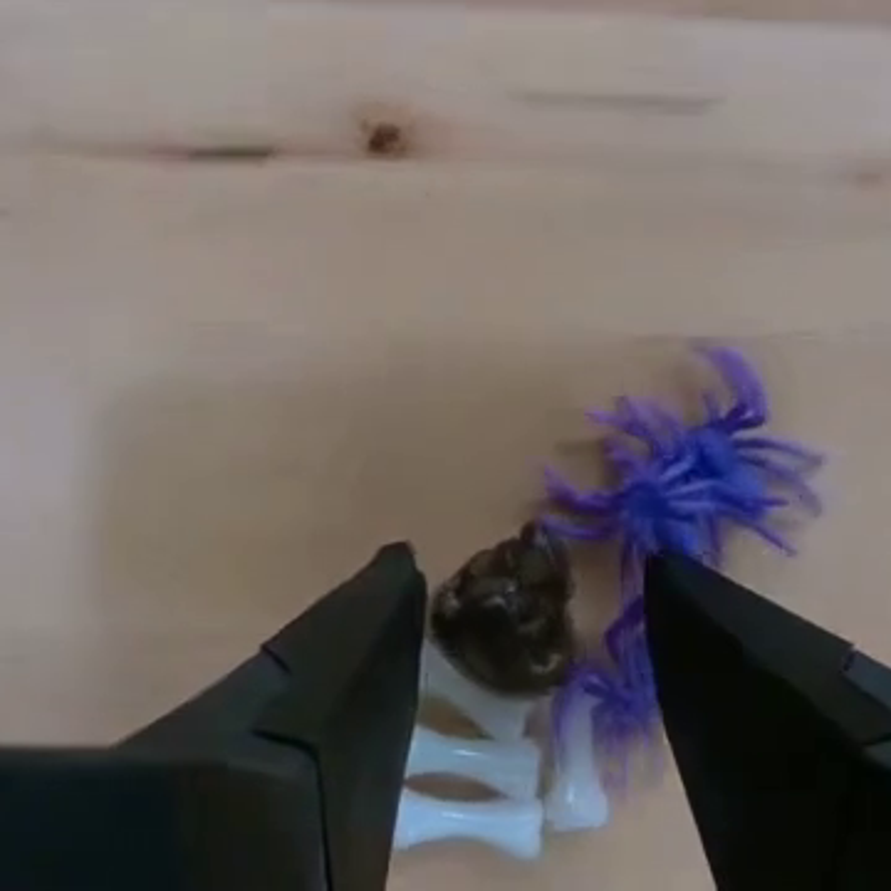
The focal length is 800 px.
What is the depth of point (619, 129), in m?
0.11
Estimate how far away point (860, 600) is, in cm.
12.5
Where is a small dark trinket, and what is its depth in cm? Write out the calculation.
Position in the image: (501, 607)
Edge pixels: (497, 545), (508, 693)
Size in pixels = sqrt((508 - 497)^2 + (693 - 545)^2) = 148 px
Real size: about 2.0 cm
Depth = focal length * real size / size in pixels = 800 * 2.0 / 148 = 10.8 cm
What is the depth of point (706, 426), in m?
0.12
